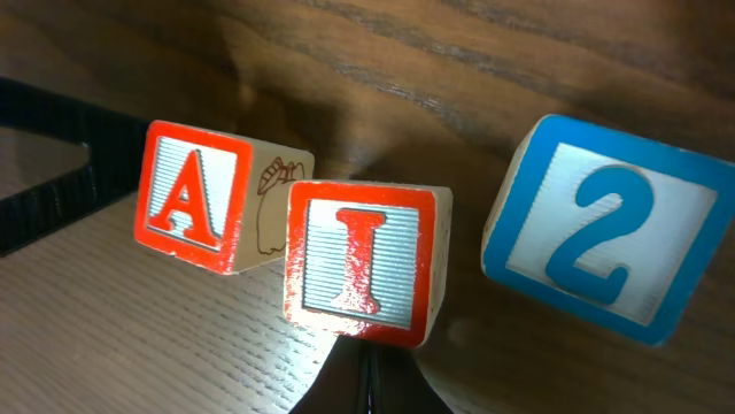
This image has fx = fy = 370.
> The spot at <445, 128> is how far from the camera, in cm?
About 9.2 cm.
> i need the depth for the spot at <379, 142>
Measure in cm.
About 9.8 cm.
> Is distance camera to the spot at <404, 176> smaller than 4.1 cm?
no
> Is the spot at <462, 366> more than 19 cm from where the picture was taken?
no
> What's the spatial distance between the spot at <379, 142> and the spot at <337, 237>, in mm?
approx 36 mm
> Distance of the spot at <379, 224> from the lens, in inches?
2.7 in, roughly.
